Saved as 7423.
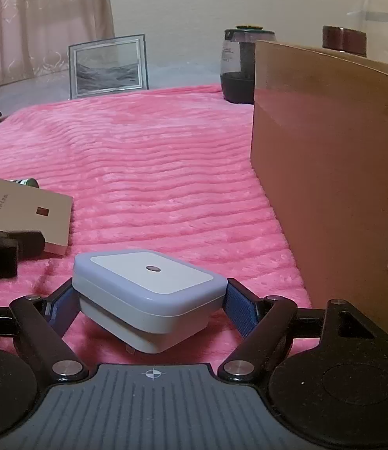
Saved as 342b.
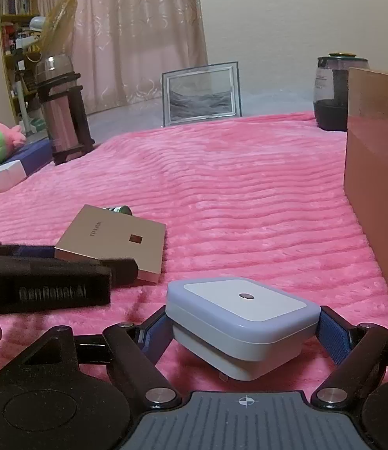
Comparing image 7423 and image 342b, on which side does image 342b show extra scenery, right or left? left
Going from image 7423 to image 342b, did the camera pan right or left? left
